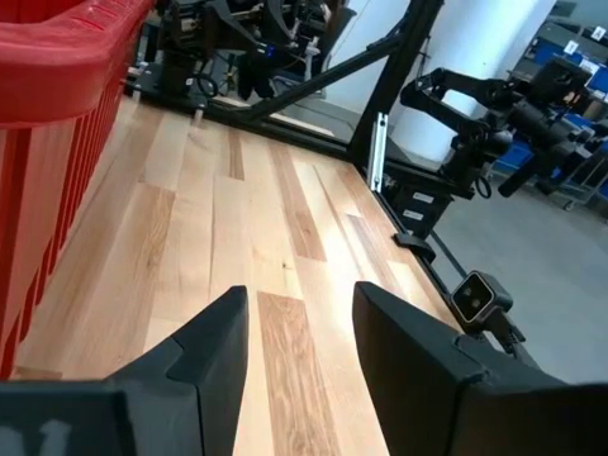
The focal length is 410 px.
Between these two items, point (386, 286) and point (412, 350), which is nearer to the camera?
point (412, 350)

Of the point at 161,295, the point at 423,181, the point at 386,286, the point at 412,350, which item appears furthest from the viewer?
the point at 423,181

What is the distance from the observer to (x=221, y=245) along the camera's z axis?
40.4 centimetres

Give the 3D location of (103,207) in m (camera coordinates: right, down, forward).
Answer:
(-0.193, -0.020, 0.378)

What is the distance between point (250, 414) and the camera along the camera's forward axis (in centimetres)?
25.5

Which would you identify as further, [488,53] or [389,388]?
[488,53]

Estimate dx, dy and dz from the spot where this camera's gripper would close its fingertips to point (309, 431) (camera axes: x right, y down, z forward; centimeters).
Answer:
(0.3, 11.1, 15.4)

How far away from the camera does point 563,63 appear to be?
75.0 centimetres

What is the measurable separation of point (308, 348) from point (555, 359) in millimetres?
2573

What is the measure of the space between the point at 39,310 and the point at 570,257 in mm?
4680

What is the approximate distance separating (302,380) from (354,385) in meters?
0.044

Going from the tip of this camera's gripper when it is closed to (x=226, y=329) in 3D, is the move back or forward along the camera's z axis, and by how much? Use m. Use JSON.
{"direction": "back", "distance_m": 0.034}

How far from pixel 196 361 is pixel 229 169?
1.718 ft

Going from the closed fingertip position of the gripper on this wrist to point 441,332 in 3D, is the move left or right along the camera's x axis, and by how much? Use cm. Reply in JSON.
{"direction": "right", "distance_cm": 2.5}

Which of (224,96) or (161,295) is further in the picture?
(224,96)

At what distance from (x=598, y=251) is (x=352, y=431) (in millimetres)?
5313

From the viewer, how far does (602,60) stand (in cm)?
535.2

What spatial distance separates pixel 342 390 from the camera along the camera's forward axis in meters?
0.305

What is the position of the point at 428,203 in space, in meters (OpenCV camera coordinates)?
(0.265, -0.053, 0.909)

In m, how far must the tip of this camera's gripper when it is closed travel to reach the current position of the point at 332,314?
0.276

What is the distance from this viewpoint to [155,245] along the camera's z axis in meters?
0.361

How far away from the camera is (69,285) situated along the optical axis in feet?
0.918

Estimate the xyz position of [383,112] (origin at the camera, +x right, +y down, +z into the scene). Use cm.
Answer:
(14.6, -21.7, 78.5)

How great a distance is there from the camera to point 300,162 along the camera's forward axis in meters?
0.710

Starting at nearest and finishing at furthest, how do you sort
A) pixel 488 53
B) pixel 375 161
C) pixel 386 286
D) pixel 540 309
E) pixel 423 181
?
1. pixel 386 286
2. pixel 375 161
3. pixel 423 181
4. pixel 540 309
5. pixel 488 53

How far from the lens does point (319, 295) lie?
0.395 m

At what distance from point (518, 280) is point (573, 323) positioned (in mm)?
423
